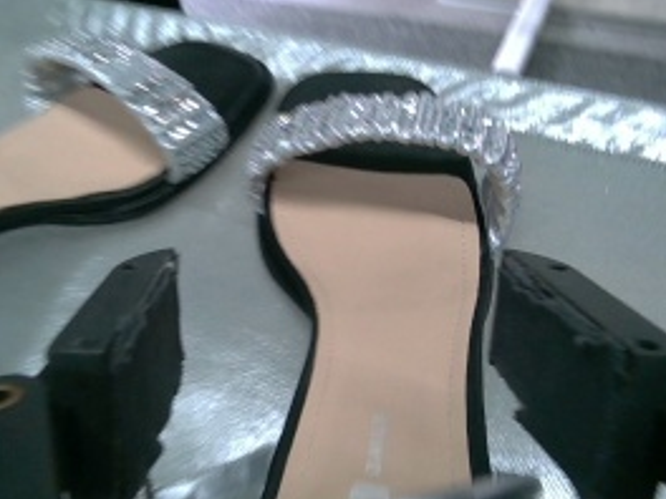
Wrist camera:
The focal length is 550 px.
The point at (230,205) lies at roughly 45 centimeters from the camera.
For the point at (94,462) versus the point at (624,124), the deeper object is the point at (624,124).
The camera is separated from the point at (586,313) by 8 centimeters.
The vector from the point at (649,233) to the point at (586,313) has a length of 38 centimeters.
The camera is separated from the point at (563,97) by 48 centimeters.
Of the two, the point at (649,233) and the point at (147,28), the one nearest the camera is the point at (649,233).
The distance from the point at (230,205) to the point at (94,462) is 39 centimeters.
